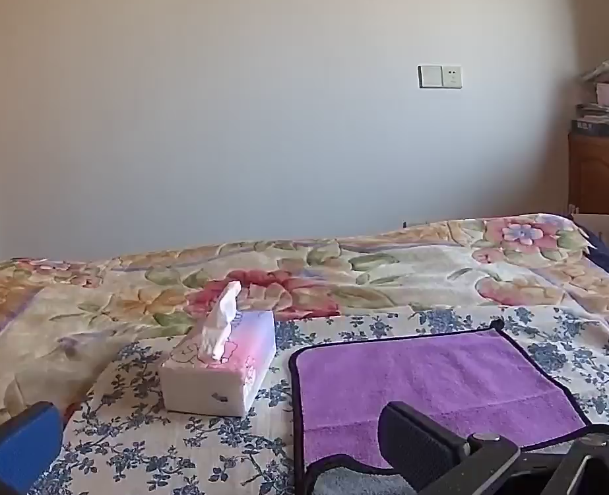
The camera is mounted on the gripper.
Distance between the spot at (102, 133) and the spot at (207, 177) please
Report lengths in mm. About 445 mm.
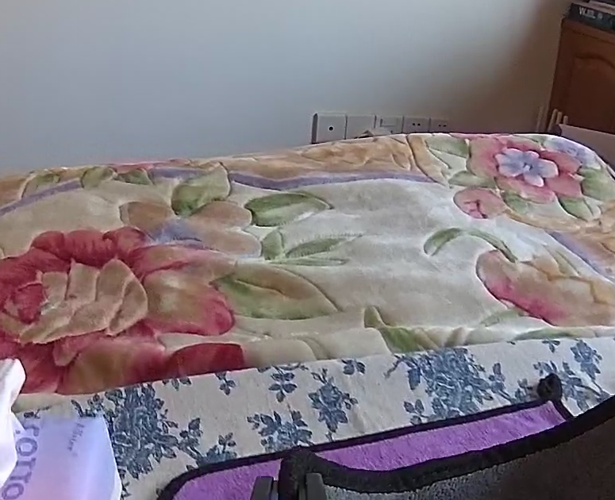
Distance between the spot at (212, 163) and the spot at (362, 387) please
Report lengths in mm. About 443 mm.
